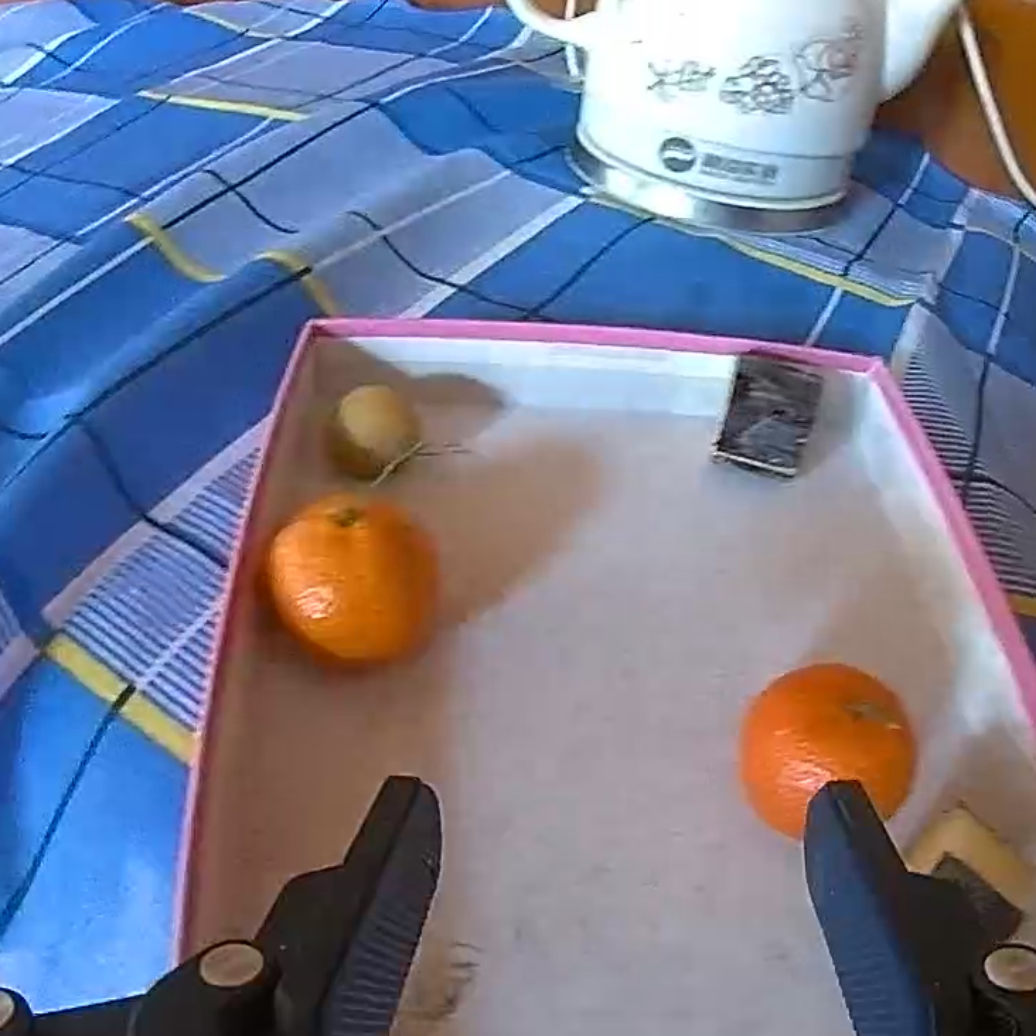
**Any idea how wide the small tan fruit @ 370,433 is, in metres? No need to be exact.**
0.03 m

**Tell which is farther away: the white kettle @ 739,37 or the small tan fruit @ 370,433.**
the white kettle

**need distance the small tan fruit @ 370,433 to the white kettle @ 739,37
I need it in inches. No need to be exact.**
10 in

